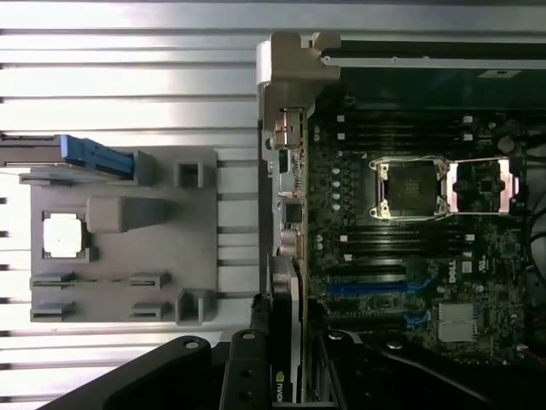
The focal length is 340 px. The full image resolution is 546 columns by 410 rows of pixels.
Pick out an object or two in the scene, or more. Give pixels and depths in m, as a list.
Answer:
- motherboard (383, 248): 0.393 m
- holder (119, 255): 0.396 m
- gpu (282, 342): 0.132 m

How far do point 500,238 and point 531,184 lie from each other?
0.263 feet

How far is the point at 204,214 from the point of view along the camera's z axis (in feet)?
1.32

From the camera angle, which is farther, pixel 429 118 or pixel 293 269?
pixel 429 118

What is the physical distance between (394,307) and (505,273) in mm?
142

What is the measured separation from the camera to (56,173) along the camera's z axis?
0.31 m

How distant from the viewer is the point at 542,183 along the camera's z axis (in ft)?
1.35

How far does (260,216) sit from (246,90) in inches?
6.06

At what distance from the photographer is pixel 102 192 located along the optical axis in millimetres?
392

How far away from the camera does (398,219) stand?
39.4 centimetres

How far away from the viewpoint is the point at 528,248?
1.303ft

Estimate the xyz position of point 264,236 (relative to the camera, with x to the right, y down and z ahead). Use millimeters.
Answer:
(-10, 32, 392)

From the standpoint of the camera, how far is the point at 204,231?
40.1cm

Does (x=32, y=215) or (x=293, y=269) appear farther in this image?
(x=32, y=215)

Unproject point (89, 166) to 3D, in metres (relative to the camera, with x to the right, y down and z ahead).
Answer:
(-0.150, -0.034, 0.273)

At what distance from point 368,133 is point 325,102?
0.07 metres

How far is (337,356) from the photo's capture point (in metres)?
0.09
